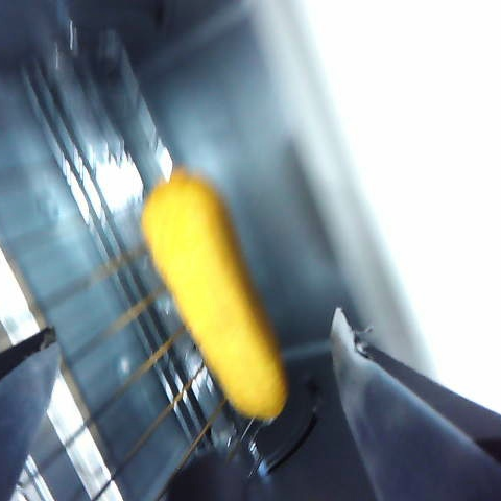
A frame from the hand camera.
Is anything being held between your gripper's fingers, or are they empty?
They look empty
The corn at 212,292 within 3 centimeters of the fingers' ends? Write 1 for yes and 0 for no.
0
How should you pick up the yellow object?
Close the jaws gently around its narrow middle, keeping clear of the metal rack.
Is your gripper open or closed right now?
Open
